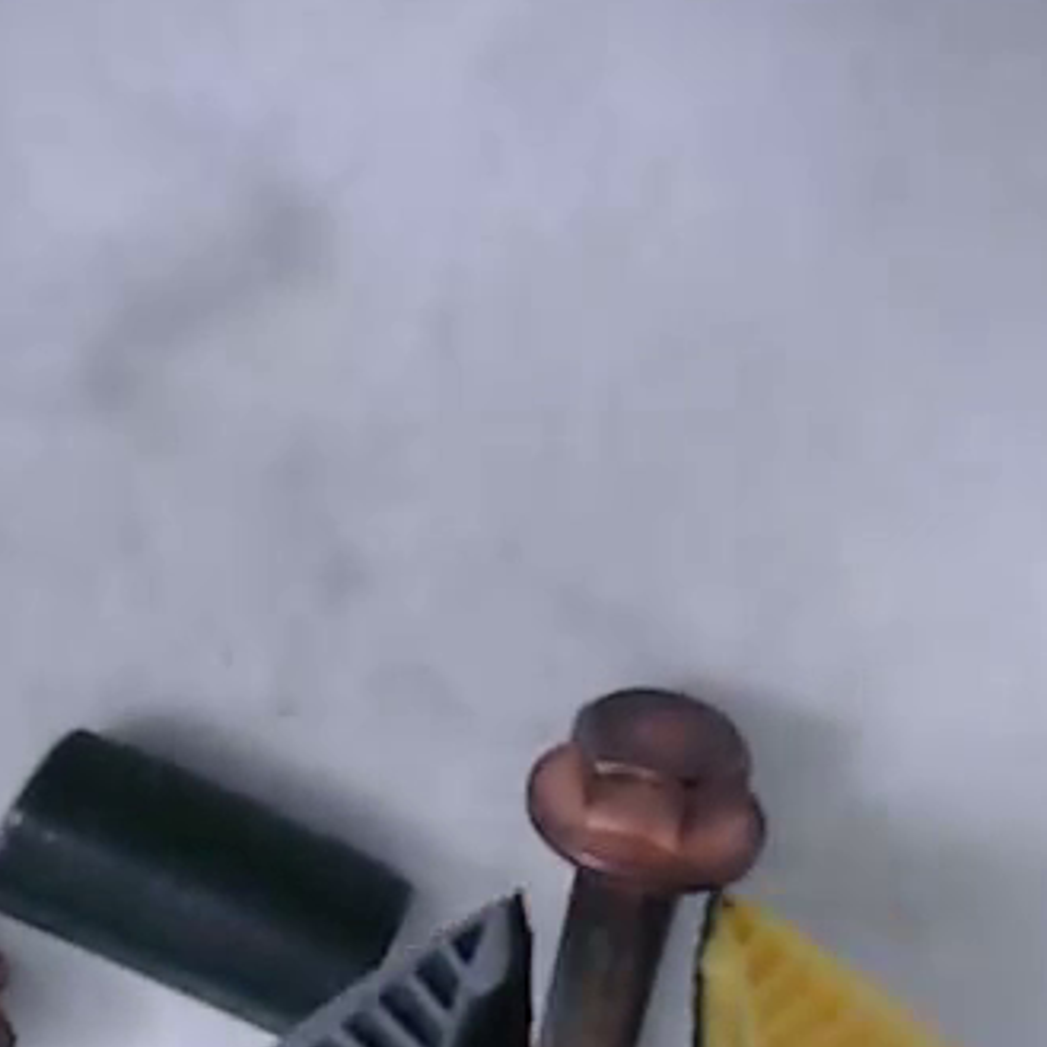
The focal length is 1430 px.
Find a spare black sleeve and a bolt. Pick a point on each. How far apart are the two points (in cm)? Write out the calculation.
Spare black sleeve: at (192, 876), depth ≈ 13.0 cm
Bolt: at (587, 1039), depth ≈ 13.6 cm
Offset across the image ≈ 3.9 cm
Depth offset = 13.6 - 13.0 = 0.6 cm
Straight-line distance = √(offset across the image² + depth offset²) = √(3.9² + 0.6²) = 3.9 cm
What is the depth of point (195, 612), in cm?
13.6
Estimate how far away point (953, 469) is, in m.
0.121
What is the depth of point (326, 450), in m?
0.127
